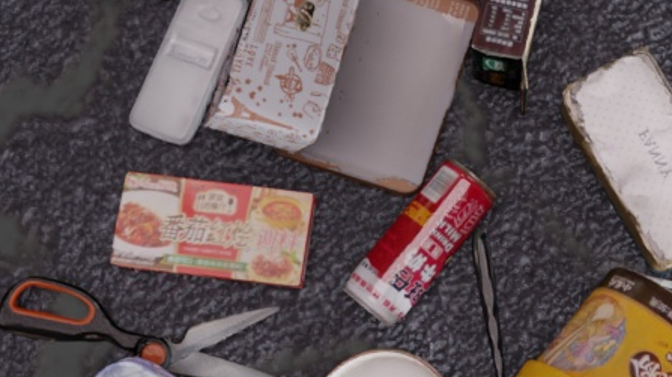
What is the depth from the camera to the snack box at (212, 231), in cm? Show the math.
Edges: (115, 218), (309, 241)
Real size across the line of sight ≈ 15.5 cm
Size in the image = √((309 - 115)² + (241 - 218)²) = 195 px
Focal length ≈ 1380 px
Depth = focal length · real size / size in the image = 1380 · 15.5 / 195 = 109.7 cm
